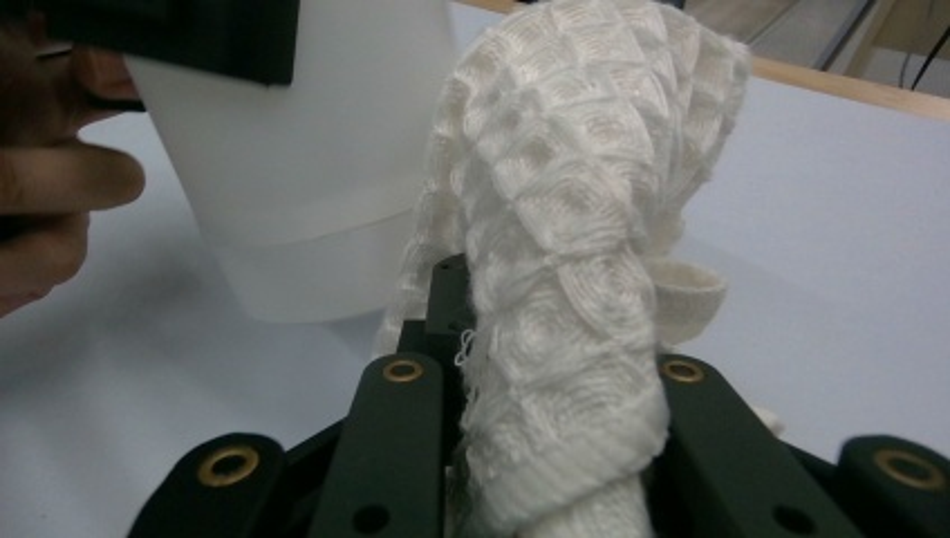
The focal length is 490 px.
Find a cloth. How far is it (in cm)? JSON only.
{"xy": [583, 202], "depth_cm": 6.6}
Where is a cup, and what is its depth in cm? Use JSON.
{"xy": [303, 169], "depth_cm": 11.4}
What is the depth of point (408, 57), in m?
0.111
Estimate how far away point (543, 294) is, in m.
0.064
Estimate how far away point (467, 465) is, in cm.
6.7
